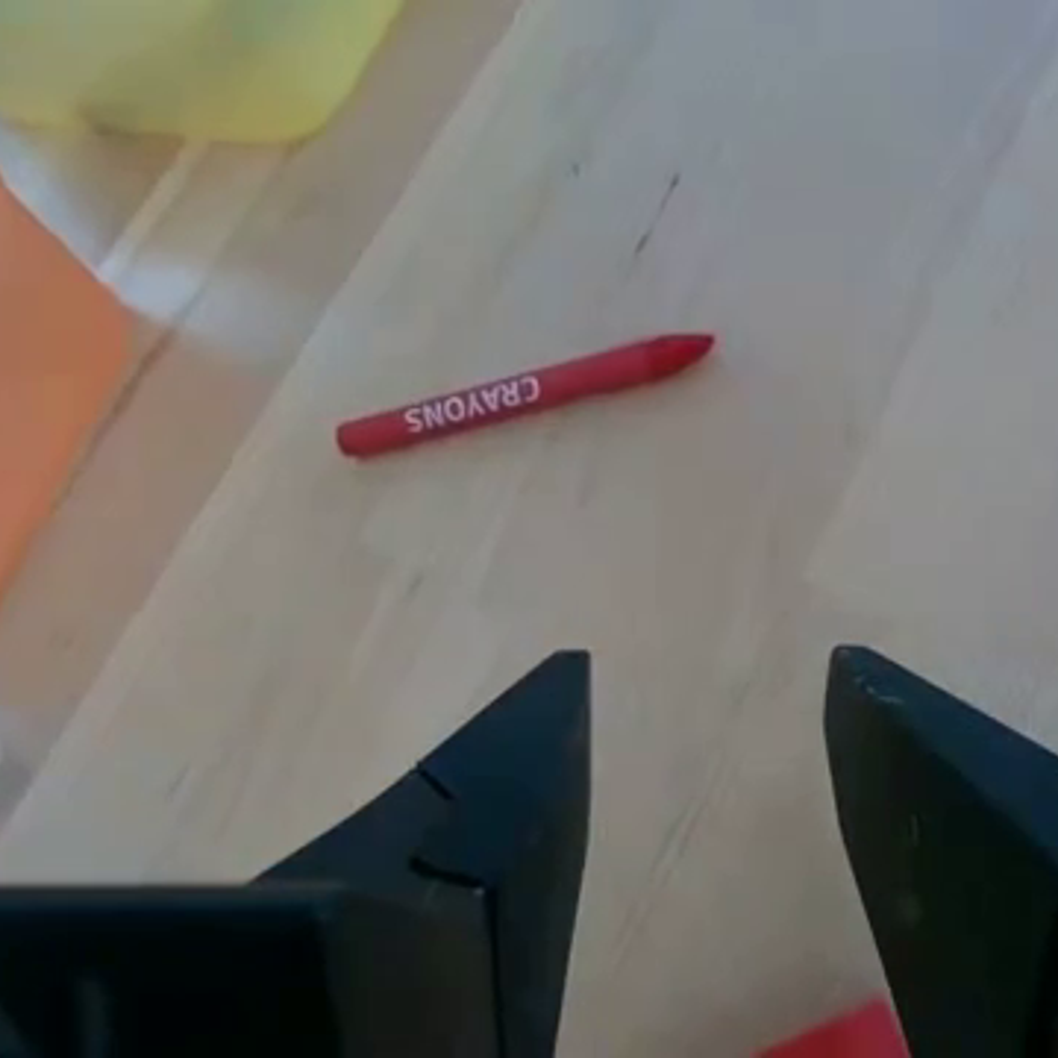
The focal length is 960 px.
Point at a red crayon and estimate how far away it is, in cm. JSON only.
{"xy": [645, 362], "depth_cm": 19.8}
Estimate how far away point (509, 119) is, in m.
0.246
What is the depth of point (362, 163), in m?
0.260
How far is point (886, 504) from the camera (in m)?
0.175
